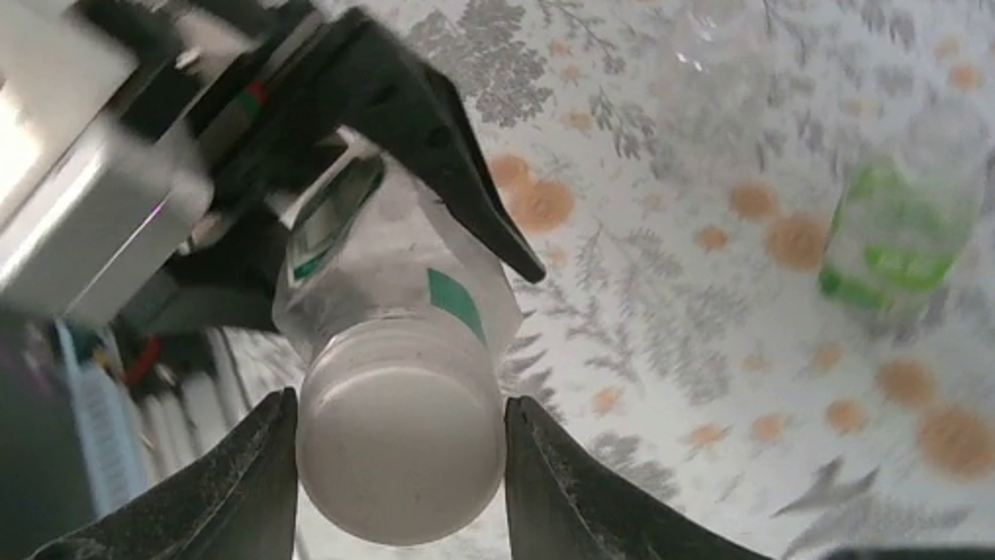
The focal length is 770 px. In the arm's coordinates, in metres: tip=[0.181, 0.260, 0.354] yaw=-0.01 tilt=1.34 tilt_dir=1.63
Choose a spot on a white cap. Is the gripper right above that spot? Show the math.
White cap: at (400, 441)
Going straight down, the gripper lands at: (406, 409)
Error right in the picture ≈ 0.003 m
Error up in the picture ≈ -0.010 m
Picture right, in the arm's axes = (cos(yaw), sin(yaw)) = (cos(-0.01), sin(-0.01)) = (1.000, -0.010)
Picture up, in the arm's axes = (-sin(yaw), cos(yaw)) = (0.010, 1.000)
Move = error right × picture right + error up × picture up = 0.003 × (1.000, -0.010) + (-0.010) × (0.010, 1.000) = (0.003, -0.010) m
Target = tip + move = (0.181, 0.260) + (0.003, -0.010) = (0.184, 0.250) m
Length of the move = √(0.003² + (-0.010)²) = 0.010 m
Lined up (within 0.02 m)? 0.010 < 0.02, so yes
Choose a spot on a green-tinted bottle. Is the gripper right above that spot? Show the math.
Green-tinted bottle: at (903, 214)
Going straight down, the gripper lands at: (406, 409)
Error right in the picture ≈ 0.180 m
Error up in the picture ≈ 0.155 m
Picture right, in the arm's axes = (cos(yaw), sin(yaw)) = (cos(-0.01), sin(-0.01)) = (1.000, -0.010)
Picture up, in the arm's axes = (-sin(yaw), cos(yaw)) = (0.010, 1.000)
Move = error right × picture right + error up × picture up = 0.180 × (1.000, -0.010) + 0.155 × (0.010, 1.000) = (0.182, 0.153) m
Target = tip + move = (0.181, 0.260) + (0.182, 0.153) = (0.363, 0.413) m
Length of the move = √(0.182² + 0.153²) = 0.238 m
Lined up (within 0.02 m)? 0.238 ≥ 0.02, so no
